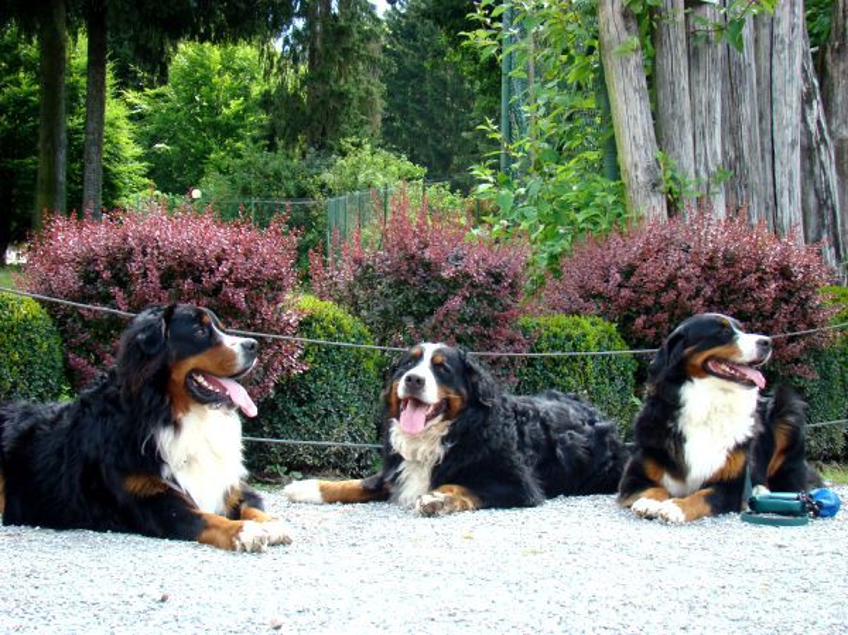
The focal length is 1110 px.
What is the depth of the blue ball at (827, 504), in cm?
718.8
